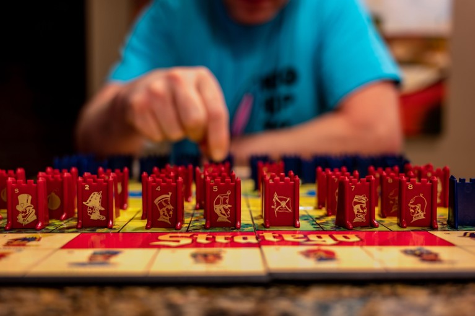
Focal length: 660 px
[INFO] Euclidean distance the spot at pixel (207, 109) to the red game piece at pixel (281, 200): 119 millimeters
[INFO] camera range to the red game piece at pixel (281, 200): 367 millimeters
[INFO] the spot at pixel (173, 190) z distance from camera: 366 millimeters
